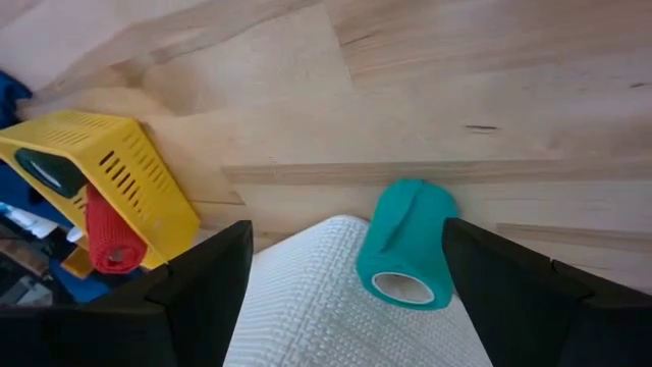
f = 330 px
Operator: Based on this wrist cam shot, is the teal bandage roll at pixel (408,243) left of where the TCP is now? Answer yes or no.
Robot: no
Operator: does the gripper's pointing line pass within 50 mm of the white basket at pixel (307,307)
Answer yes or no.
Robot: no
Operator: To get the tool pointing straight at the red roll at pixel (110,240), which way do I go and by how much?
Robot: 169 mm to the left / 70 mm down
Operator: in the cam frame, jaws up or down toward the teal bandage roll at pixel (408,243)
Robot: down
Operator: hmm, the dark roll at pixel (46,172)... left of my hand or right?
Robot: left
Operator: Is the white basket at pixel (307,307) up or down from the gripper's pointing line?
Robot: down
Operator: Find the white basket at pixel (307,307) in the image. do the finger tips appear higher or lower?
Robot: higher
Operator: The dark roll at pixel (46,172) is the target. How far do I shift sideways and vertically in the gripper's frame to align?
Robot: 221 mm to the left / 25 mm down
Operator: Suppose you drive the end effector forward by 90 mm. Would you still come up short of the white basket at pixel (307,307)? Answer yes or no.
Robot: no
